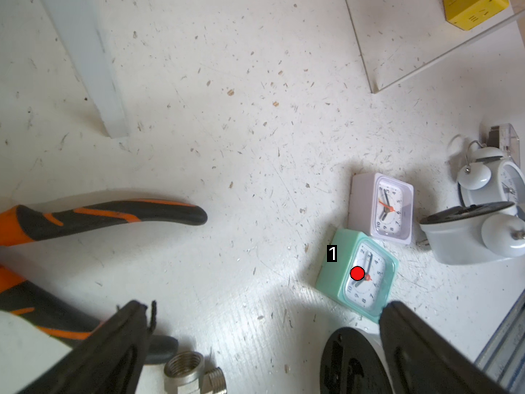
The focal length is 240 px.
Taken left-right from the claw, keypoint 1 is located 80 mm to the right.
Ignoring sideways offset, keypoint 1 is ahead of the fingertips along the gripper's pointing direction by 89 mm.
